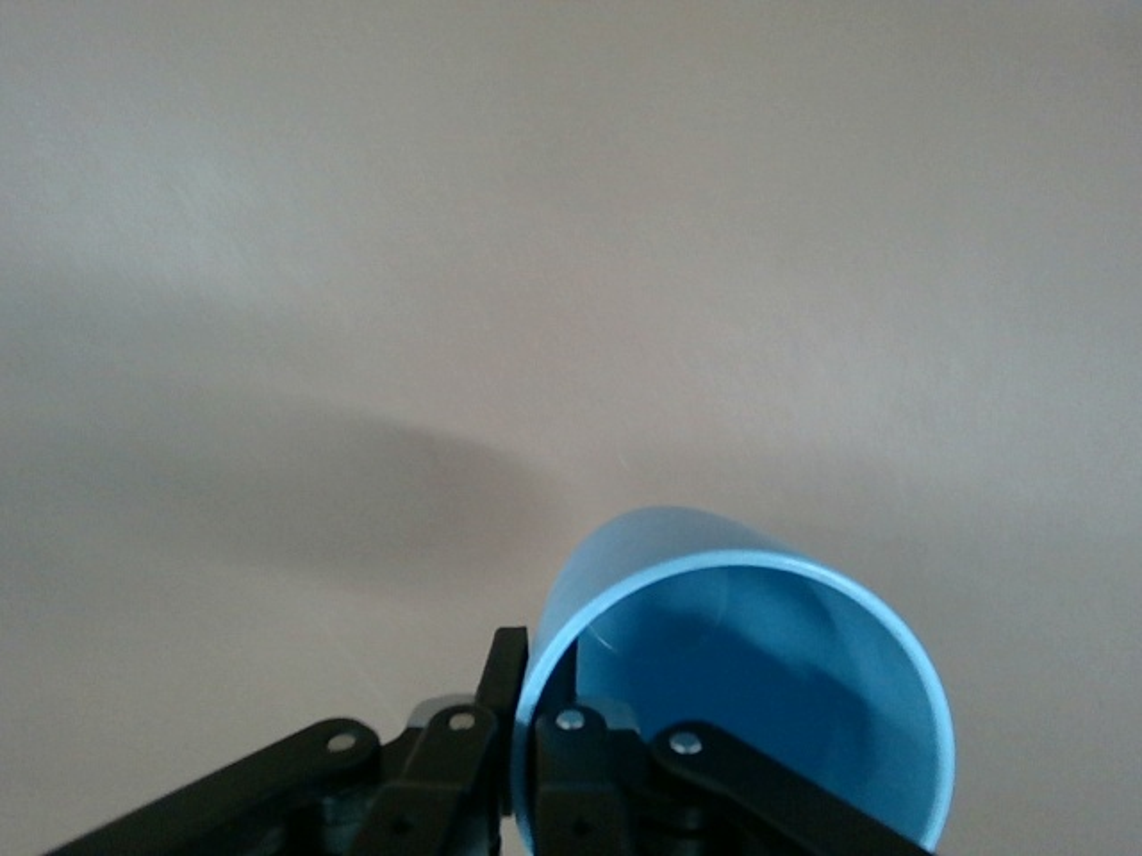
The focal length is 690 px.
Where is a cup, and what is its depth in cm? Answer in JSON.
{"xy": [700, 619], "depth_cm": 22.8}
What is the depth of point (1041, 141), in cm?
31.5
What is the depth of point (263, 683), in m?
0.316
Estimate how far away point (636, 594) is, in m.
0.232
